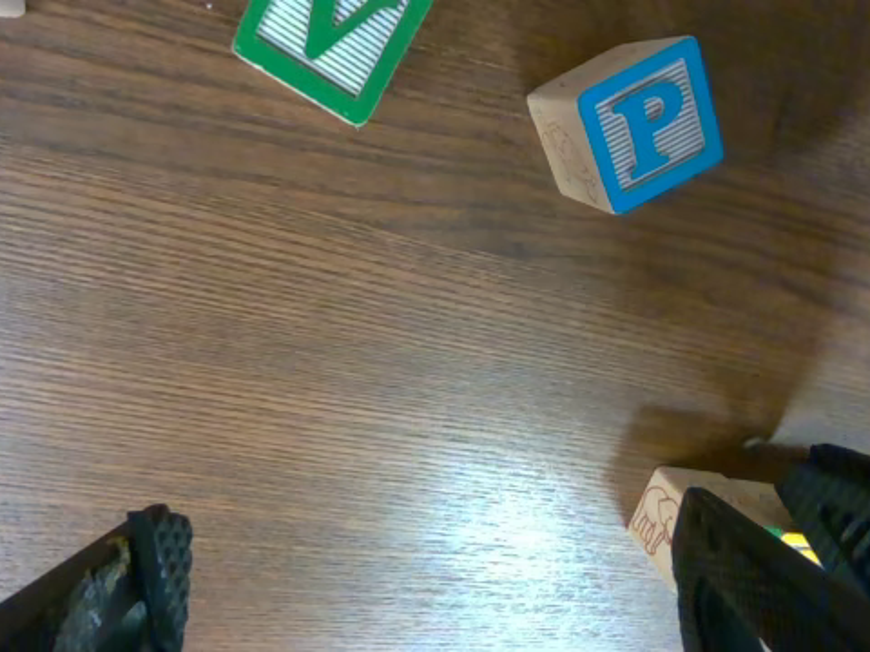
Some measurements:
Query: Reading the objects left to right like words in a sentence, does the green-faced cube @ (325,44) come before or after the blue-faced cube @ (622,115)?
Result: Before
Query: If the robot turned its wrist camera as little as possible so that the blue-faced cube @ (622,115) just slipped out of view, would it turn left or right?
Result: Left
